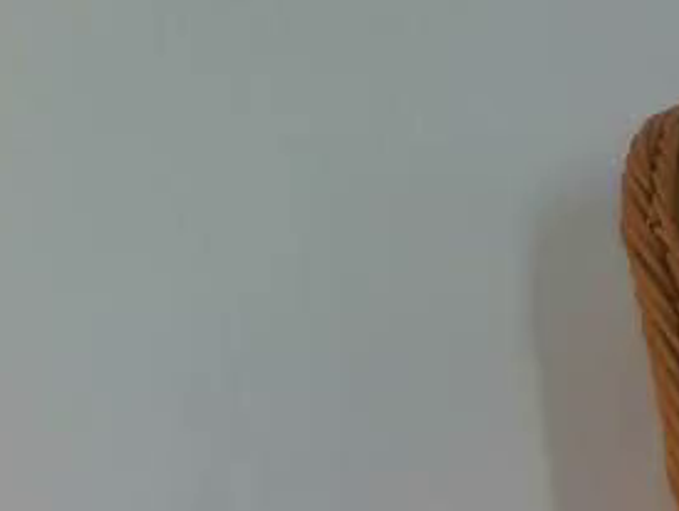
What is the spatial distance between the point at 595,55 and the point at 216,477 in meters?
0.219

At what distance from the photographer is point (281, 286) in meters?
0.490

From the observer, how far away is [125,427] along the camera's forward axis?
457 millimetres

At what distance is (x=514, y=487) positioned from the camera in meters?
0.444

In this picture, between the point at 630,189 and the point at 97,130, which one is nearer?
the point at 630,189

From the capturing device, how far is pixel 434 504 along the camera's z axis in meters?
0.440

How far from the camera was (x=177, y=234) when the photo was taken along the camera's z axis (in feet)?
1.657

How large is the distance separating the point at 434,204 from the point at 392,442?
0.095m

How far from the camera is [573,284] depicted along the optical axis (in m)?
0.490

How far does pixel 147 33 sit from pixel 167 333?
0.463ft

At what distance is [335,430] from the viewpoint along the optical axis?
45.6 centimetres

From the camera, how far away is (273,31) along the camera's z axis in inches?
22.35

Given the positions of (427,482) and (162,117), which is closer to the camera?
(427,482)

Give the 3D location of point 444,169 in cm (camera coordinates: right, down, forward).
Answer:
(3.6, -2.9, 52.2)

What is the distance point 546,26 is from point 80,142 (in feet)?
0.583

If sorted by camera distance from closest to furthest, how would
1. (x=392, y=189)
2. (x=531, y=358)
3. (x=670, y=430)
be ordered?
(x=670, y=430) < (x=531, y=358) < (x=392, y=189)

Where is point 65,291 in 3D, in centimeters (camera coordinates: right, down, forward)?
(-8.9, 1.2, 49.0)
